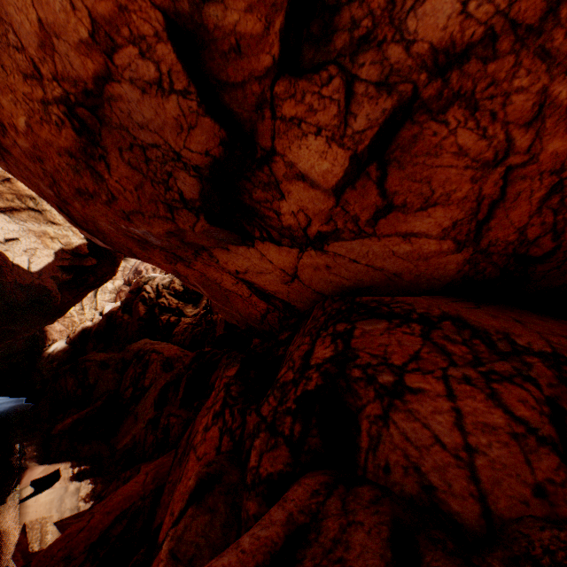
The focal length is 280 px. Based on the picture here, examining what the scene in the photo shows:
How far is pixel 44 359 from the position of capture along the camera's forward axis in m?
38.0

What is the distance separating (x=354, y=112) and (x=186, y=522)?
6928 mm

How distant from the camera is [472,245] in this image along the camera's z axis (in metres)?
5.68

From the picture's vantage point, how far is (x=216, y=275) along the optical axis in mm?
10719

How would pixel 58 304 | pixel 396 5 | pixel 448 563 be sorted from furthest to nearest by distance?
pixel 58 304, pixel 396 5, pixel 448 563

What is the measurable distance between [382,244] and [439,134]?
7.99 feet

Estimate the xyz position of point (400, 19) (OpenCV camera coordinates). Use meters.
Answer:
(1.63, -3.70, 3.96)

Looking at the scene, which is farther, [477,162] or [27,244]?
[27,244]

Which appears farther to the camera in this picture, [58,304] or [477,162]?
[58,304]

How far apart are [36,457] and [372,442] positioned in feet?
88.6

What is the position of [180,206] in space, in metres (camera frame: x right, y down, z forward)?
(-2.78, -2.07, 7.64)

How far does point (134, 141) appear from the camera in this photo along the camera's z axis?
6.75m

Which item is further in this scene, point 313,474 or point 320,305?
point 320,305

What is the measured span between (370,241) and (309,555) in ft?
18.4

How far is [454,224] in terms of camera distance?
18.1ft

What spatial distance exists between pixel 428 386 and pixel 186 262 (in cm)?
915

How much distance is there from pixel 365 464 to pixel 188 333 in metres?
32.7

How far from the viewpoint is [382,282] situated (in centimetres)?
719

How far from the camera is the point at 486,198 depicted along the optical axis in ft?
16.5

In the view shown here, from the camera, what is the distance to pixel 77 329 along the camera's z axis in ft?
134

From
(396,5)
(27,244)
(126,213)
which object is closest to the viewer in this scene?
(396,5)

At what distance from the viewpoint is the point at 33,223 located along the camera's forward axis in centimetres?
2188

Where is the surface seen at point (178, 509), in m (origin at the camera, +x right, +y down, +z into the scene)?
(-1.60, 3.44, 4.31)
